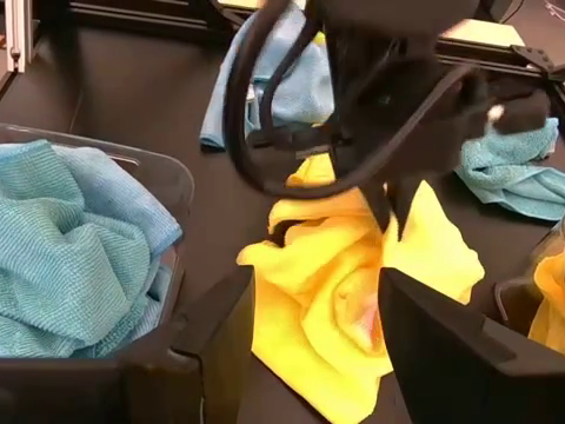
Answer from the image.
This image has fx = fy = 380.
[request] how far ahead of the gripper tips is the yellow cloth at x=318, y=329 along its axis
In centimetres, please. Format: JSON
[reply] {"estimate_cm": 14.6}
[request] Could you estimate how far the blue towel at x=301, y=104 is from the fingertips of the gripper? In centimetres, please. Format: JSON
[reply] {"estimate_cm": 33.4}
